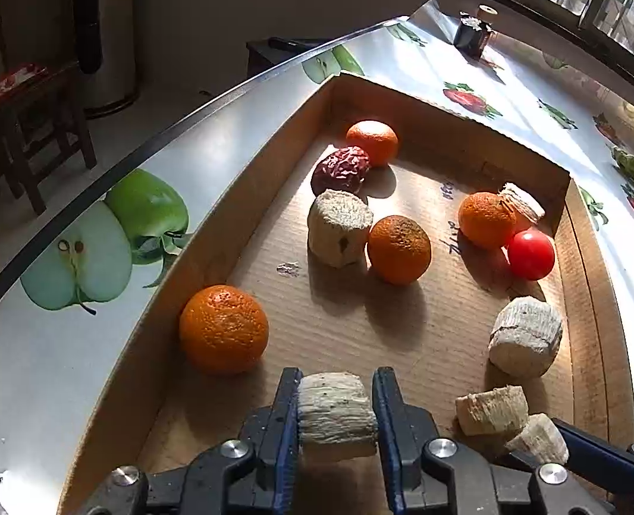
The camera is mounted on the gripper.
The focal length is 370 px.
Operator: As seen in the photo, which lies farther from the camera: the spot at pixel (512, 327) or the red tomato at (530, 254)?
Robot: My answer is the red tomato at (530, 254).
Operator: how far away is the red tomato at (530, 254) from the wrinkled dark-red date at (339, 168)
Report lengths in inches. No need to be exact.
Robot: The distance is about 5 inches.
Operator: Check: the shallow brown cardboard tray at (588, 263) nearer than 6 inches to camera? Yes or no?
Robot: No.
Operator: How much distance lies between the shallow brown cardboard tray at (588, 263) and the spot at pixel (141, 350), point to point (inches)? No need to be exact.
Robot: Somewhere around 10 inches.
